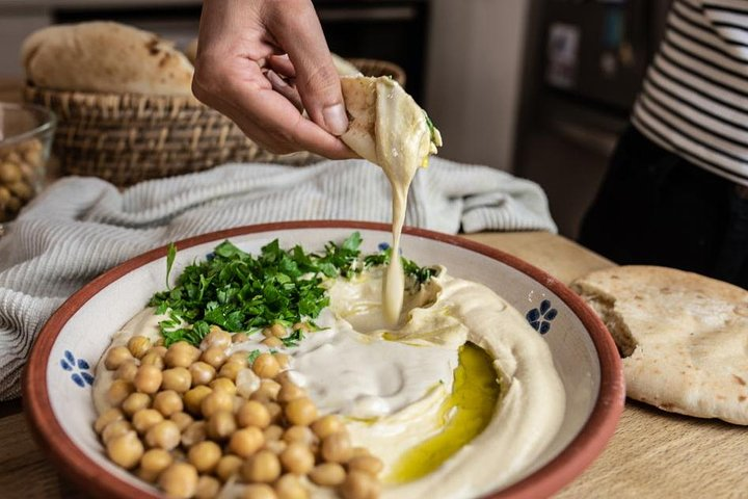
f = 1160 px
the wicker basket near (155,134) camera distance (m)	0.978
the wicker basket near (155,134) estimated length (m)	0.303
